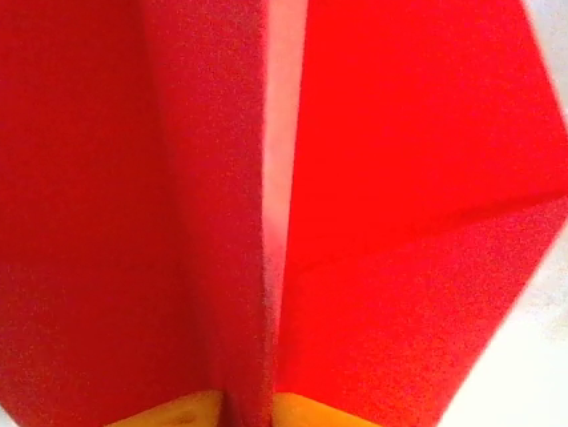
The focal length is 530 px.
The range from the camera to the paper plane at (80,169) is 9.3 cm.
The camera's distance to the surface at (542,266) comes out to 11.7 cm.
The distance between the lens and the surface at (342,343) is 10.1 cm.
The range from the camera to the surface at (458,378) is 11.5 cm.
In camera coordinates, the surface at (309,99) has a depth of 9.4 cm.
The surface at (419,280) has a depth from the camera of 10.4 cm.
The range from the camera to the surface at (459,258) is 10.6 cm.
